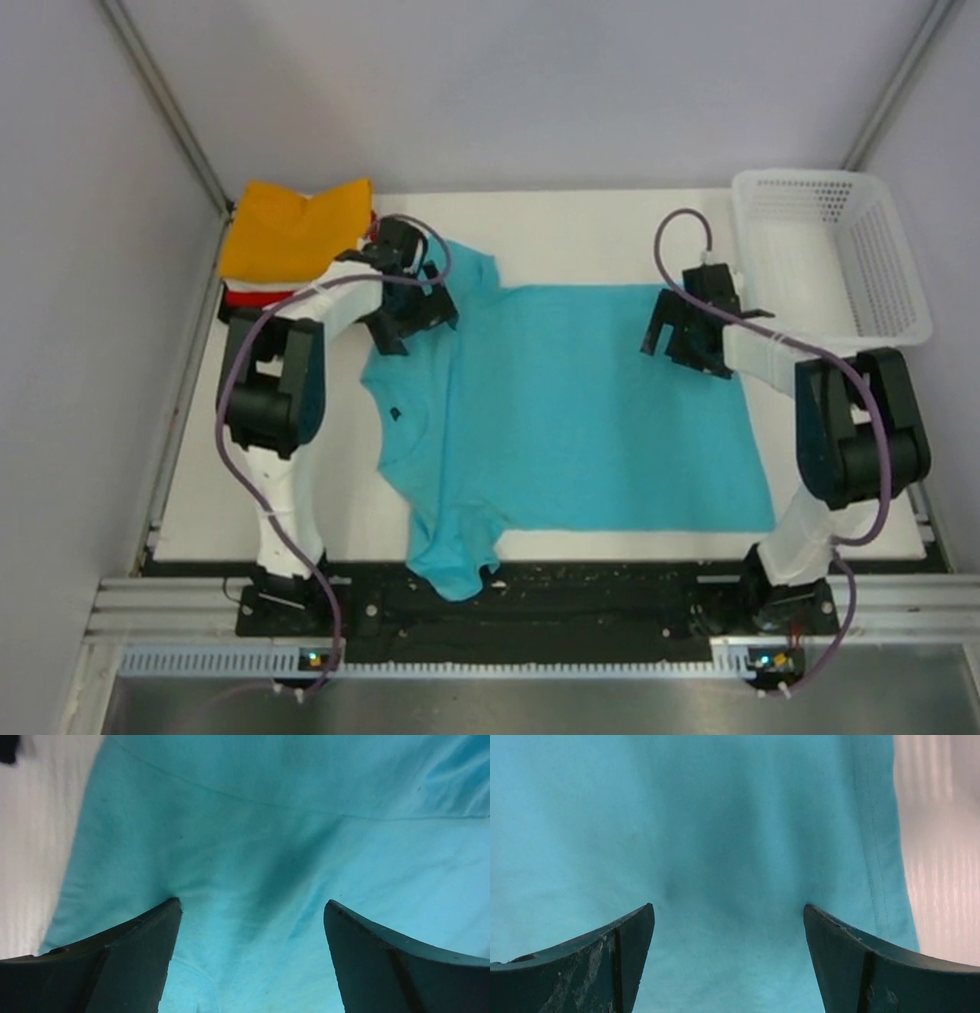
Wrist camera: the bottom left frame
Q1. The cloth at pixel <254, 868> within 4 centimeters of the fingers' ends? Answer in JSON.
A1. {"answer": true}

